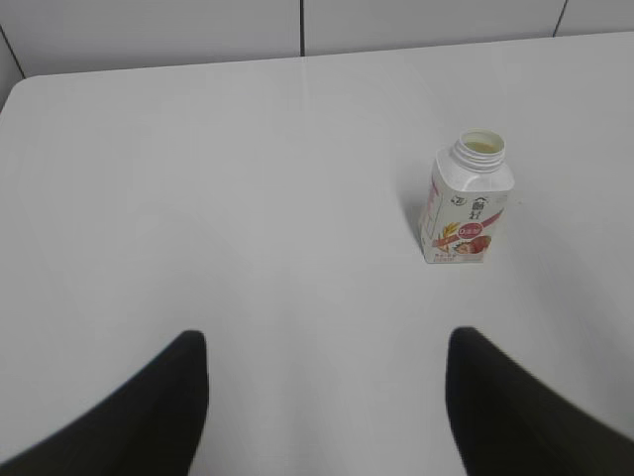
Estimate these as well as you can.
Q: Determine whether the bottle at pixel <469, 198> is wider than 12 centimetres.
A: Nope
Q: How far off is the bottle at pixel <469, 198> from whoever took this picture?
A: Around 367 millimetres
